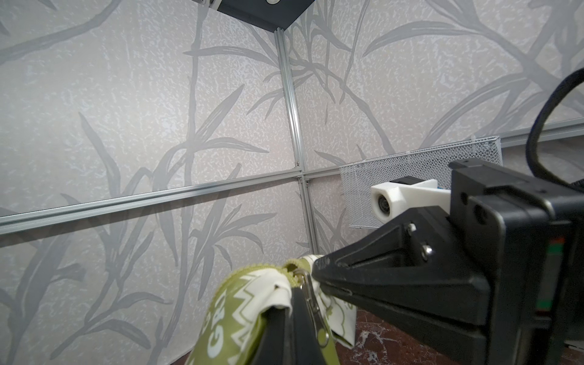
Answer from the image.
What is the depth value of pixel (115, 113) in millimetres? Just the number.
505
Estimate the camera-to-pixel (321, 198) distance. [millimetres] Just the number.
846
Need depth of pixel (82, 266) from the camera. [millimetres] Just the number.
446
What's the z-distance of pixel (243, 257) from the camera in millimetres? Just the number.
696
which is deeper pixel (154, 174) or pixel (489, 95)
pixel (154, 174)
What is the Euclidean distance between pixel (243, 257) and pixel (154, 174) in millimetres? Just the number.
361
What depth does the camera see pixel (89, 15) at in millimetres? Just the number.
490
